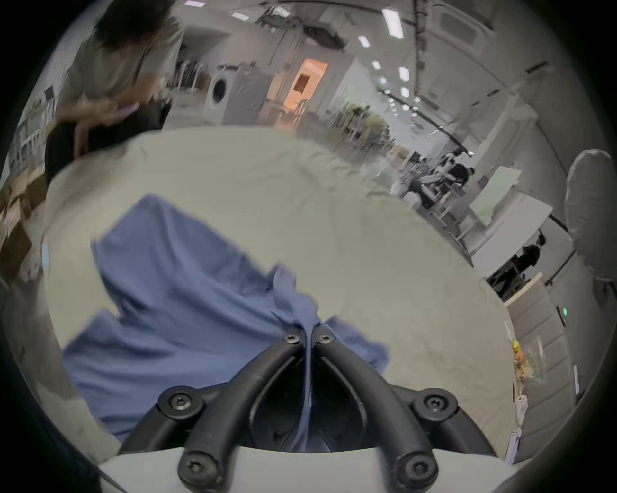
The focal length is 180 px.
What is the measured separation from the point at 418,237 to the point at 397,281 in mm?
393

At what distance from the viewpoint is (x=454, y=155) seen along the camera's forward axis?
264.0 centimetres

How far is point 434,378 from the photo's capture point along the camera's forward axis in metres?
0.247

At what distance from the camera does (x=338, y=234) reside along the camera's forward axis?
413 millimetres

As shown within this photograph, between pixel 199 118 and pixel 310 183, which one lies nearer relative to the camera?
pixel 310 183

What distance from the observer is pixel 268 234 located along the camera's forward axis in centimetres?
32.2

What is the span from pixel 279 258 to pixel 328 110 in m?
7.012

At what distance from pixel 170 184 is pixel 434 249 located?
3.147ft

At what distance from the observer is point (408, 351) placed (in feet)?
0.889

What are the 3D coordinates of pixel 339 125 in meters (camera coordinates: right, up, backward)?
(1.073, 4.315, -5.490)

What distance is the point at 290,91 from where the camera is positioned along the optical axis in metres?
5.155

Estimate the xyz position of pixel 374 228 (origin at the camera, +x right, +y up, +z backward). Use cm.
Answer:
(19.8, 5.6, -52.5)

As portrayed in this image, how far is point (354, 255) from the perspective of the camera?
0.388m

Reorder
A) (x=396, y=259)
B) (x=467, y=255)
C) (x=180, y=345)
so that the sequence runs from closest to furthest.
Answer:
(x=180, y=345), (x=396, y=259), (x=467, y=255)

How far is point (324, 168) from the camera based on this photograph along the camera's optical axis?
0.706m

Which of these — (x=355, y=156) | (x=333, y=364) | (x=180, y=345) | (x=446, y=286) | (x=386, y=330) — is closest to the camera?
(x=333, y=364)

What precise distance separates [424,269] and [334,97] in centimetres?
694.2

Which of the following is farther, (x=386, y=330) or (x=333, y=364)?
(x=386, y=330)

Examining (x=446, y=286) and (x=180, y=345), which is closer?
(x=180, y=345)

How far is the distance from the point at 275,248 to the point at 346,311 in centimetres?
15.7

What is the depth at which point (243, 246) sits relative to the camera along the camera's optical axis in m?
0.281

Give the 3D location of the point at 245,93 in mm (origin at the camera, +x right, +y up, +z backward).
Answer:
(-747, 1833, -1586)

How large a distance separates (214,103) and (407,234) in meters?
2.512
